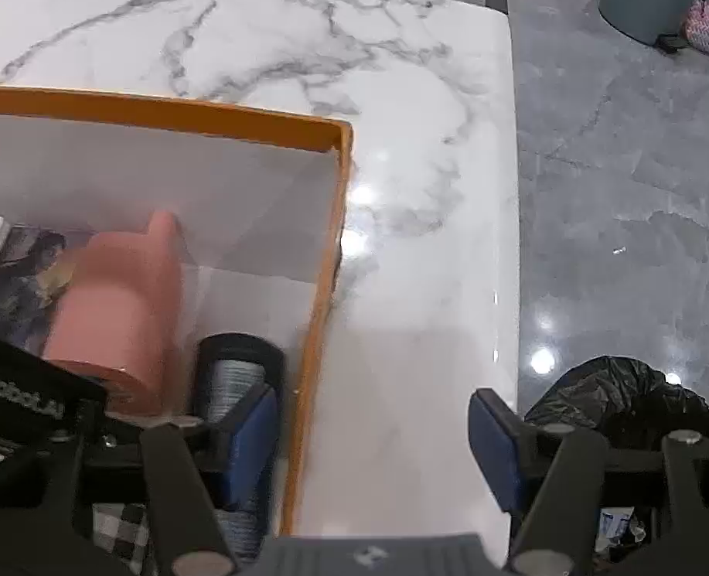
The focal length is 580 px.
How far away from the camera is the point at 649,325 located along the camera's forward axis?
0.827 m

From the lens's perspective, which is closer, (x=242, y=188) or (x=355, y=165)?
(x=242, y=188)

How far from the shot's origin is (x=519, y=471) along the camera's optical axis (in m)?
0.095

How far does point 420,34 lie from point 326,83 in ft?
0.386

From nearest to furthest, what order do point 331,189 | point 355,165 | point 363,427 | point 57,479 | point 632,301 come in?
point 57,479, point 331,189, point 363,427, point 355,165, point 632,301

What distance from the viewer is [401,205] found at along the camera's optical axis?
35.3 centimetres

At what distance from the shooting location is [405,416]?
27.7cm

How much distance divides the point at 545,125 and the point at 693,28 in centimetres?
75.9

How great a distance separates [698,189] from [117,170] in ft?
3.735

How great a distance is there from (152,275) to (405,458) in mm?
143

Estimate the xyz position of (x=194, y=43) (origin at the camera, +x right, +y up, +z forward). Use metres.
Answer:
(-0.132, 0.198, 0.431)

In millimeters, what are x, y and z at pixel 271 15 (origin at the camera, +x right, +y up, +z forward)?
(-74, 237, 463)

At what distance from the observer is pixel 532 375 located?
2.501 ft

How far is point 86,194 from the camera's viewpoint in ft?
0.875

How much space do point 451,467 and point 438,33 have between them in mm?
375

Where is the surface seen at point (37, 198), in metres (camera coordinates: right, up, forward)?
(-0.168, 0.046, 0.271)

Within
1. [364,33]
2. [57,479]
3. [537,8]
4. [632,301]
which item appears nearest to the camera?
[57,479]

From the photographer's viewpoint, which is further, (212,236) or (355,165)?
(355,165)

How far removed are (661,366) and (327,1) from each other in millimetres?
693

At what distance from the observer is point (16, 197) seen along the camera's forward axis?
272 millimetres

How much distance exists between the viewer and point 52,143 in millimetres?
239

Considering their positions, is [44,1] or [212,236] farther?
[44,1]

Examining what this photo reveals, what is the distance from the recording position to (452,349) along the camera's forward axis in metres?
0.300
